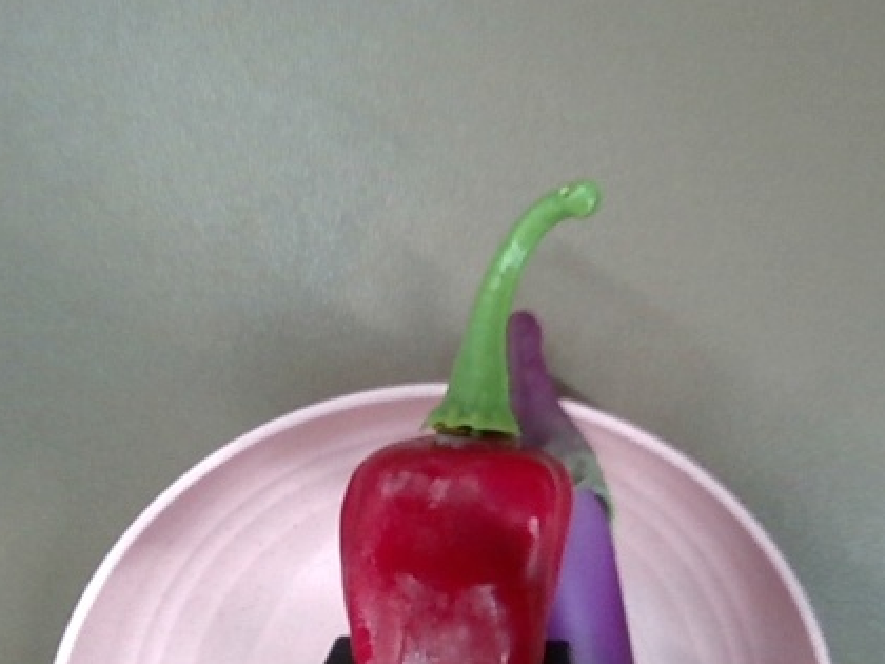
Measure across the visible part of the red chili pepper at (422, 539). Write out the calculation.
Real size ≈ 3.6 cm
Edge pixels: (342, 533), (561, 551)
Apparent size = √((561 - 342)² + (551 - 533)²) = 220 px
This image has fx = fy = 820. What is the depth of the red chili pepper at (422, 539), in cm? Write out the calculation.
Distance from the camera = focal length × real size / apparent size = 820 × 3.6 / 220 = 13.4 cm
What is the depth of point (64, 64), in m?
0.206
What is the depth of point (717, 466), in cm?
22.6
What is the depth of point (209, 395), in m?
0.216
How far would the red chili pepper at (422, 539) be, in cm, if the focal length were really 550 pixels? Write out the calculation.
Distance from the camera = focal length × real size / apparent size = 550 × 3.6 / 220 = 9.0 cm
